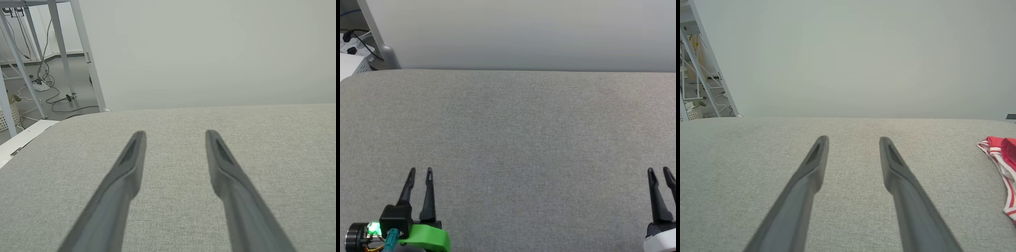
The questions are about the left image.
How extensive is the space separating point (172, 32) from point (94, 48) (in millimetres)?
265

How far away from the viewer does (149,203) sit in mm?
249

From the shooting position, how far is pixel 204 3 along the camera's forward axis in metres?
0.551

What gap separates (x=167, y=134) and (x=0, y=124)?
4.303 ft

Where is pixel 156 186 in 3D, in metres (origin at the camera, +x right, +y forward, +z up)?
(-0.016, 0.271, -0.080)

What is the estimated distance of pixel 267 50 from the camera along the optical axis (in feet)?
1.950

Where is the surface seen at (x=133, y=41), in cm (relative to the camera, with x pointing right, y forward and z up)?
(-10.8, 63.1, 26.7)

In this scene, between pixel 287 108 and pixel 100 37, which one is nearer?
pixel 287 108

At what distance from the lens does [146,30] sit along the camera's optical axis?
23.93 inches

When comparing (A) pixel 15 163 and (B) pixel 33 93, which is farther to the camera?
(B) pixel 33 93

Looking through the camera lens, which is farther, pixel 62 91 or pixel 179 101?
pixel 62 91

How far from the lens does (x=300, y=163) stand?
0.279 m

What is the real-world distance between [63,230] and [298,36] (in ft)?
2.311

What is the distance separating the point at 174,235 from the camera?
0.214 meters

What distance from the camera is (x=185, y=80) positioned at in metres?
0.682

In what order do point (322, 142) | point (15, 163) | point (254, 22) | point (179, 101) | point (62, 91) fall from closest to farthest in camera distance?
point (322, 142), point (15, 163), point (254, 22), point (179, 101), point (62, 91)

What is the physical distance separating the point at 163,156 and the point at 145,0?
0.479 m

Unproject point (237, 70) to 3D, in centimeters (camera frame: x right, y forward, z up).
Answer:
(22.0, 63.9, 17.8)

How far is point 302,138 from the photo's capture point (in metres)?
0.325

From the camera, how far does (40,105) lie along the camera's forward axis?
50.78 inches

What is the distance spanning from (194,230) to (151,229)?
4.7 centimetres

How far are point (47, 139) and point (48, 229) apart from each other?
0.239m

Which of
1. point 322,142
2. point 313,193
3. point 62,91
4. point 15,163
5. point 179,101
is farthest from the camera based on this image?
point 62,91
